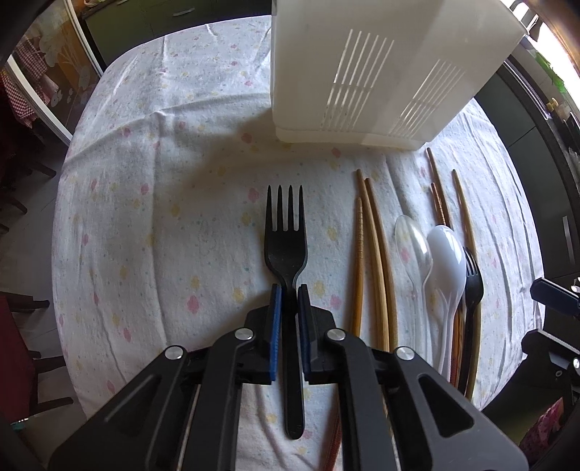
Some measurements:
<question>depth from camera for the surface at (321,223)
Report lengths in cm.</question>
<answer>14.1 centimetres</answer>
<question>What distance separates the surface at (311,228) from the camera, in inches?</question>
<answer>5.5 inches</answer>
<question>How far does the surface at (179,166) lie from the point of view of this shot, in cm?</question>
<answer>14.3 centimetres</answer>
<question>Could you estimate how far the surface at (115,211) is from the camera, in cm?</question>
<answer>13.0 centimetres</answer>
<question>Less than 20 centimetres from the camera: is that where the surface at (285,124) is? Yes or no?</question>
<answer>yes</answer>
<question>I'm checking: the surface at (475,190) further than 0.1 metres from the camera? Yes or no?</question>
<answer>yes</answer>
